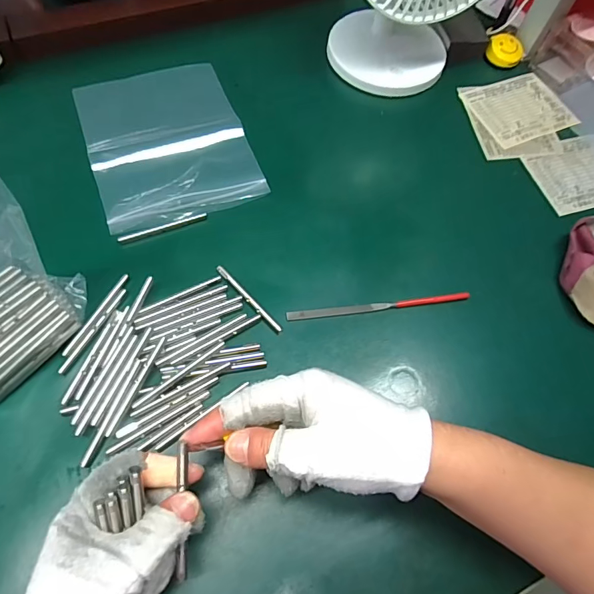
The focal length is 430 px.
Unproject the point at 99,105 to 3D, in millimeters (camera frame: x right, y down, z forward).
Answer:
(-207, -200, 450)

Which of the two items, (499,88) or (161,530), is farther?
(499,88)

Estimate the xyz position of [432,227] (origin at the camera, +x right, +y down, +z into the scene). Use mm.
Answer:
(130, -67, 413)

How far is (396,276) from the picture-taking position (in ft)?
1.25

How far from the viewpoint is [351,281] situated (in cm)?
37.6

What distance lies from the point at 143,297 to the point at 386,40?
1.343 ft

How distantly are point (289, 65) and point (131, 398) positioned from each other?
392 millimetres

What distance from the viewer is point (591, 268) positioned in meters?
0.38

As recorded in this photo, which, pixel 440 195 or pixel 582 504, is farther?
pixel 440 195

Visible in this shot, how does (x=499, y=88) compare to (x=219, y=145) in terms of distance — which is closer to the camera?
(x=219, y=145)

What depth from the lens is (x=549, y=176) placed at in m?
0.45

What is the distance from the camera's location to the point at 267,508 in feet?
0.96

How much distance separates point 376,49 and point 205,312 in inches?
14.55

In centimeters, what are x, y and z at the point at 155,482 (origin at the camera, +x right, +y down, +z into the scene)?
(-7.9, 10.4, 24.2)

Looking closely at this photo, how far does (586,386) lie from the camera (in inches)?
14.16

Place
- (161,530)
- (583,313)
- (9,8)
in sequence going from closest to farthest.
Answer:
(161,530) → (583,313) → (9,8)

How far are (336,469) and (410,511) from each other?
0.376ft

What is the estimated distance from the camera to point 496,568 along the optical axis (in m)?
0.28

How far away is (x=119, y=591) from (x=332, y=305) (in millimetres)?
238

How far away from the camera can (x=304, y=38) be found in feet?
1.64

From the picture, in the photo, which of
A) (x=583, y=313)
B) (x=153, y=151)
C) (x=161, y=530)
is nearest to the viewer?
(x=161, y=530)

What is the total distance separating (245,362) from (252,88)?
1.020ft

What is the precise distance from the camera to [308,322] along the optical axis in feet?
1.17
